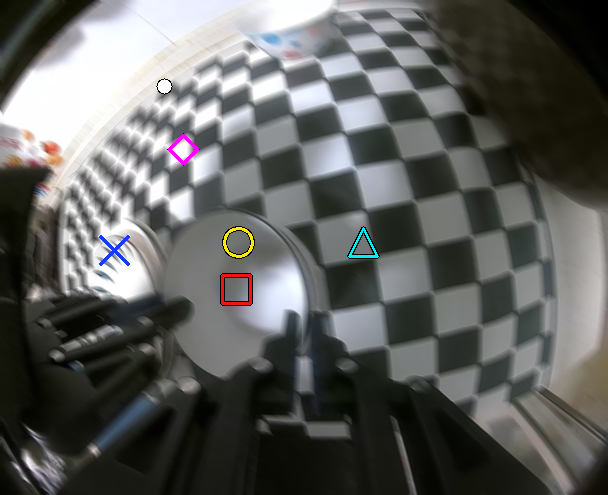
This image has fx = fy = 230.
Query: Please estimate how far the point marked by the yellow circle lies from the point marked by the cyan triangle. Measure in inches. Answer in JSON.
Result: {"result_in": 4.0}
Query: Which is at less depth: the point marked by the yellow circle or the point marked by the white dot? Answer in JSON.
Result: {"result": "point marked by the yellow circle"}
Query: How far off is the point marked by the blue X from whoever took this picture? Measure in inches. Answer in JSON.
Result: {"result_in": 9.3}
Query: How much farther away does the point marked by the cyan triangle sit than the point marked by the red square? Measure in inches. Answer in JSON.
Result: {"result_in": 1.6}
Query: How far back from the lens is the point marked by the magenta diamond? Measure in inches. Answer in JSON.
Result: {"result_in": 9.8}
